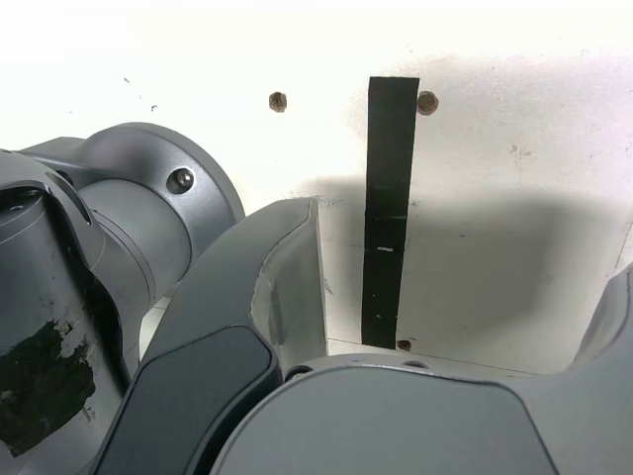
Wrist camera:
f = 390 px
Measured across, the strip at (387, 208) comes to 2 centimeters.
The depth at the strip at (387, 208) is 18 centimeters.
